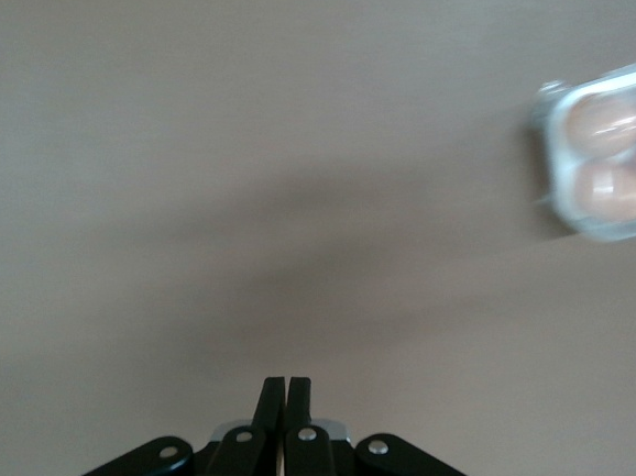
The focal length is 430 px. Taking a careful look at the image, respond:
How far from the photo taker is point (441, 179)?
1.117 feet

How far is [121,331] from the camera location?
1.360ft

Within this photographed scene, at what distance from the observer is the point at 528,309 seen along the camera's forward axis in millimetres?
365

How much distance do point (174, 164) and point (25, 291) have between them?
0.208 meters

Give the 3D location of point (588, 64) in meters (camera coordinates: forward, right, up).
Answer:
(0.306, 0.194, 0.125)

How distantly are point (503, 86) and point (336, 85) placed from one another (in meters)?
0.124

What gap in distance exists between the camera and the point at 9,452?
478 mm

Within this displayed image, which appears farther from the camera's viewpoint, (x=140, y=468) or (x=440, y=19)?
(x=440, y=19)

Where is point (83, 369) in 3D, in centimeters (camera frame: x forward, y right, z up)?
(43.3, -24.2, -13.6)

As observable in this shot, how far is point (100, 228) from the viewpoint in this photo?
1.258 ft

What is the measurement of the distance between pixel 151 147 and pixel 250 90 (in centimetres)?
9.8

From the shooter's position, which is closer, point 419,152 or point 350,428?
point 419,152

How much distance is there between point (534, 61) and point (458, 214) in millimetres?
124

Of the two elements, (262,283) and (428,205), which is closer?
(428,205)

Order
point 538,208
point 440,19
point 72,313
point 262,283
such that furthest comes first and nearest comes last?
point 72,313
point 262,283
point 538,208
point 440,19

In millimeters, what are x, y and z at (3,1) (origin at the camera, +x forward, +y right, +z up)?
(332, -247, 186)

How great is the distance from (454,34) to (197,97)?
20.1 cm

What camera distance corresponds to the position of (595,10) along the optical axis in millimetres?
296

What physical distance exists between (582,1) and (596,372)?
30.1cm

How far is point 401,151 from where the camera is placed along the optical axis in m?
0.337

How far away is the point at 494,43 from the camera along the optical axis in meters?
0.308

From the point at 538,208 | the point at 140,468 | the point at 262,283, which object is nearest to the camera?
the point at 140,468

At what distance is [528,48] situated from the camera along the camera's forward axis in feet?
1.006
